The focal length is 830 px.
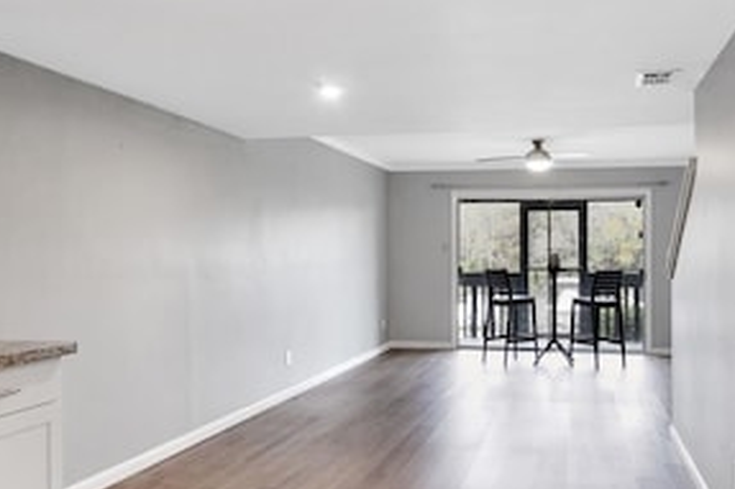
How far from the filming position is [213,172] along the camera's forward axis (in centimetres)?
579

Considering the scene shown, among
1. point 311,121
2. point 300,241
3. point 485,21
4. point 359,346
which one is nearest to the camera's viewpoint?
point 485,21

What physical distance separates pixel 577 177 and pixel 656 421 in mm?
4951

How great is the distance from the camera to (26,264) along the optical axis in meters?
3.93

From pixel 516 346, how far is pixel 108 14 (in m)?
7.94

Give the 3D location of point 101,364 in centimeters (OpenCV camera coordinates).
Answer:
(-138, 64, 445)

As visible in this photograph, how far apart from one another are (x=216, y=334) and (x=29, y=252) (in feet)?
6.46

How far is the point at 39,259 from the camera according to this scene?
402 cm

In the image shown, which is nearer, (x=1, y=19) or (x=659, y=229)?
(x=1, y=19)

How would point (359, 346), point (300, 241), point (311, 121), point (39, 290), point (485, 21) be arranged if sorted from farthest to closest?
point (359, 346)
point (300, 241)
point (311, 121)
point (39, 290)
point (485, 21)

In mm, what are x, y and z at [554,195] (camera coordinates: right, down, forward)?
(2384, -599, 10475)

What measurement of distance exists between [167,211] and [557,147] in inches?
174

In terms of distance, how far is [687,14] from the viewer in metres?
3.01

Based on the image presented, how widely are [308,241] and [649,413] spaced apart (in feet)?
11.1

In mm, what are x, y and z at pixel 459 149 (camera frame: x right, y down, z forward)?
(978, -956, 8727)

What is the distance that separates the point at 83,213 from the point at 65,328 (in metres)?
0.59

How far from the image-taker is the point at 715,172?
3.56 meters

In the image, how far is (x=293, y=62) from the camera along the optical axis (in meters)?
3.85

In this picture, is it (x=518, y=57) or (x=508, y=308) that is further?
(x=508, y=308)

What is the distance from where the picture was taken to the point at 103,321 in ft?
14.7

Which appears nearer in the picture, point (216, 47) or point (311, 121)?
point (216, 47)

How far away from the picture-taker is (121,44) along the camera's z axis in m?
3.63

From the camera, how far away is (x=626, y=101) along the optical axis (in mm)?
4808
